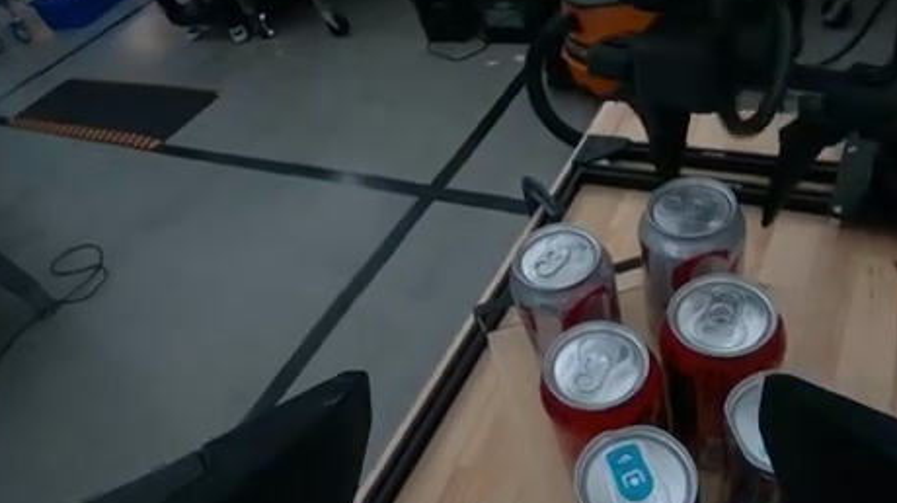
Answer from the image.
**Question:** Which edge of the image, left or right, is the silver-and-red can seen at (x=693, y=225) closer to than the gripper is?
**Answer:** right

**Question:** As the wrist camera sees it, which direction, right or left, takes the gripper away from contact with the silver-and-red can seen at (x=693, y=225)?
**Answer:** left

